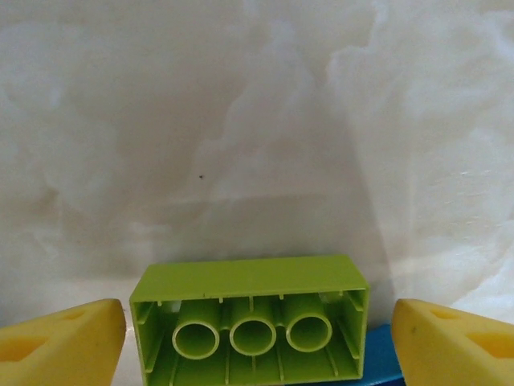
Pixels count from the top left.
[request] Seen from the camera, in which direction would pushing the lime lego at (249, 313) sideways first bring it nearer to the blue lego at (386, 354): right or left?
A: left
B: right
[reply] B
[request] Which is horizontally closer to the left edge of the image, the lime lego at (249, 313) or the blue lego at (386, 354)?
A: the lime lego
B: the blue lego
[reply] A
